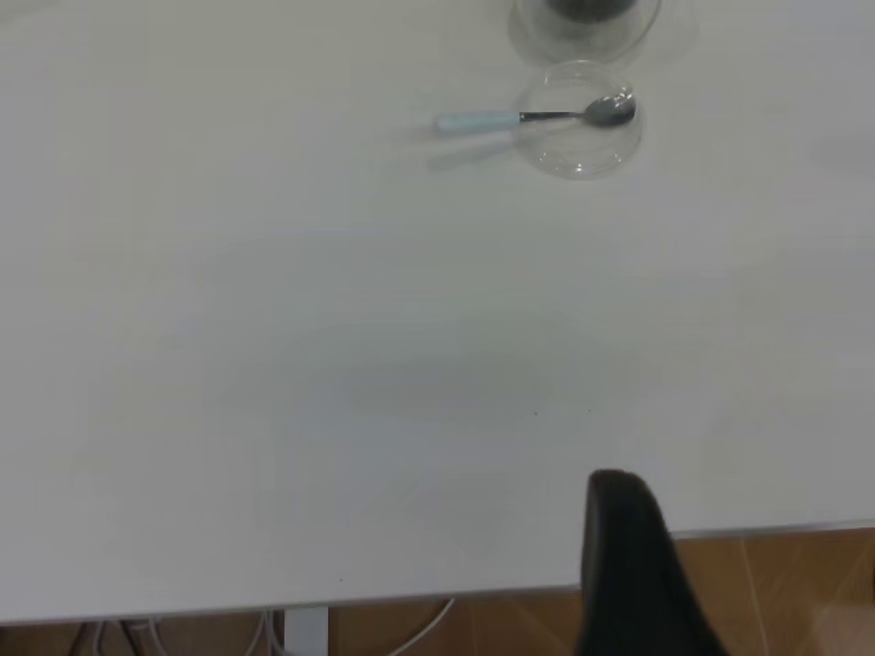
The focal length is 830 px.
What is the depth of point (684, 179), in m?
0.552
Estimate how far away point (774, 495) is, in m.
0.464
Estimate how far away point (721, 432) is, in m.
0.480
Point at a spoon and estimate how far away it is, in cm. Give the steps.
Position in the image: (611, 110)
Opposite edges: (441, 131), (635, 107)
Size in pixels = √((635 - 441)² + (131 - 107)²) = 195 px
True size ≈ 13.3 cm
Depth = focal length × true size / size in pixels = 830 × 13.3 / 195 = 56.6 cm
